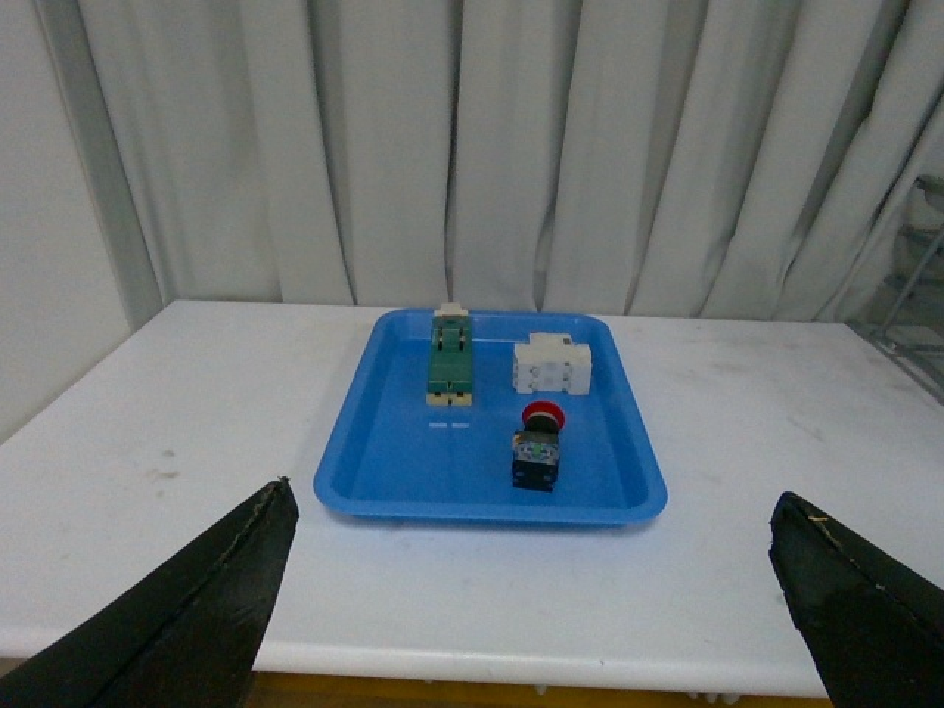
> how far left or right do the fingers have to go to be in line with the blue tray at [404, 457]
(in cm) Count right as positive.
-7
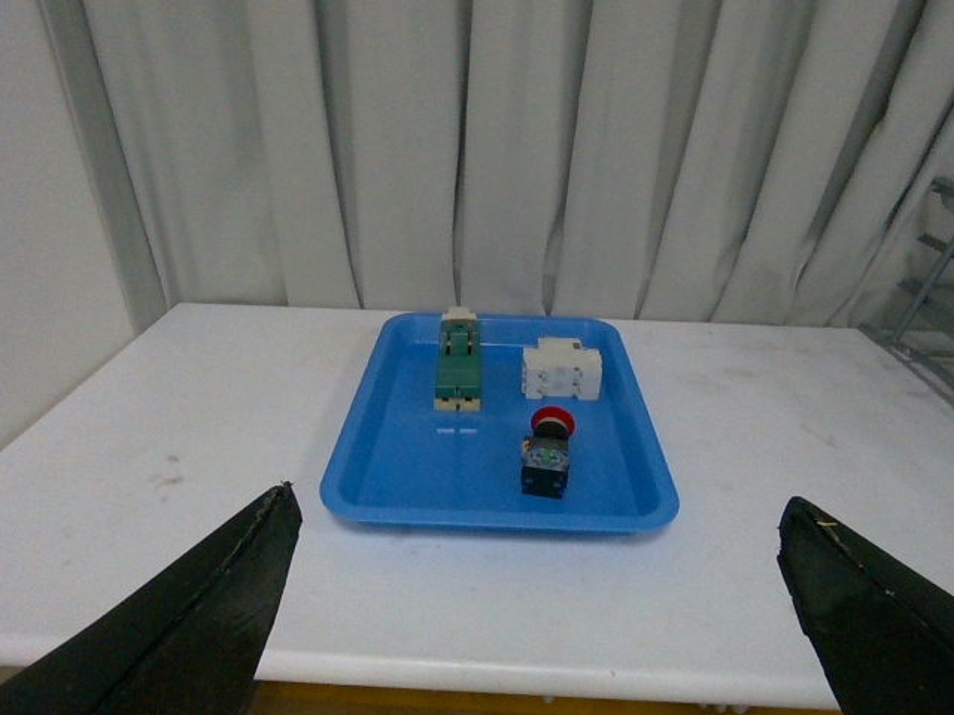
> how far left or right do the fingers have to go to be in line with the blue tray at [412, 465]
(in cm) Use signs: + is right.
-6
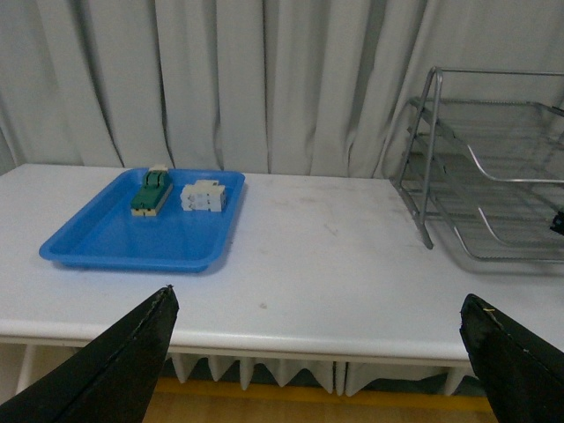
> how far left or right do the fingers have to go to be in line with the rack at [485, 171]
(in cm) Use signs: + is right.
26
